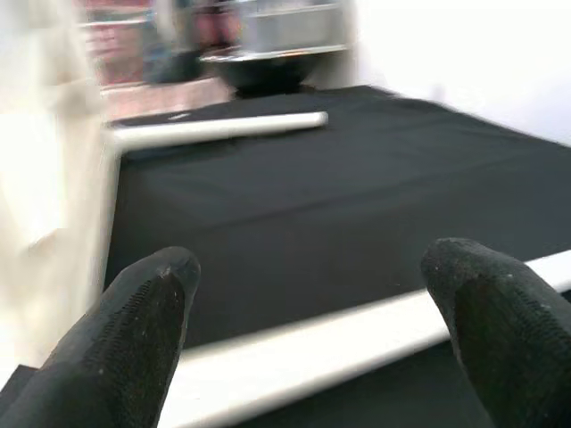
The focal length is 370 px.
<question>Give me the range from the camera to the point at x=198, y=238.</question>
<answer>~0.408 m.</answer>
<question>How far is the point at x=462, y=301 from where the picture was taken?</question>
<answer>~0.081 m.</answer>
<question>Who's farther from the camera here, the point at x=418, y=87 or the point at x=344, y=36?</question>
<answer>The point at x=344, y=36.</answer>
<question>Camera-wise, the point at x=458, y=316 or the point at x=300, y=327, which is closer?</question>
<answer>The point at x=458, y=316.</answer>
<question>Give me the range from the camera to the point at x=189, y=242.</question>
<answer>~0.401 m.</answer>
